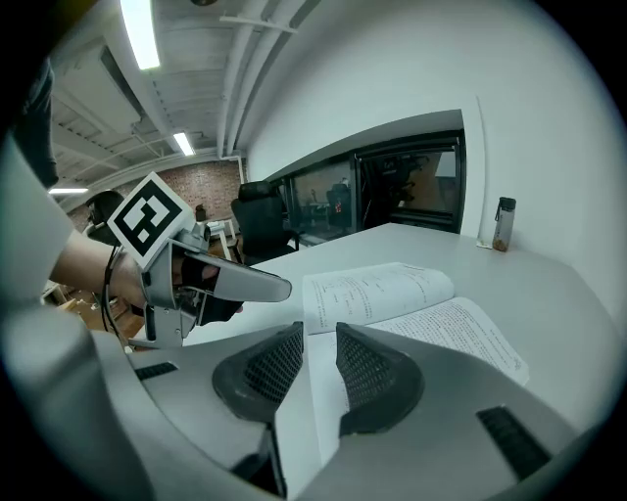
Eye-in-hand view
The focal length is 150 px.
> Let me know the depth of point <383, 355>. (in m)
Approximately 0.06 m.
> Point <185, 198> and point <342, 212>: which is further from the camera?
Point <185, 198> sits farther back.
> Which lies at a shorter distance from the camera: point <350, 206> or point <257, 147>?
Point <350, 206>, by the look of it.
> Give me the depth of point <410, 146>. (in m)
About 0.81 m.
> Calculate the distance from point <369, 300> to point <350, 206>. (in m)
Just about 1.52 m.
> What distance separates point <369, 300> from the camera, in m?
Looks like 0.21 m.
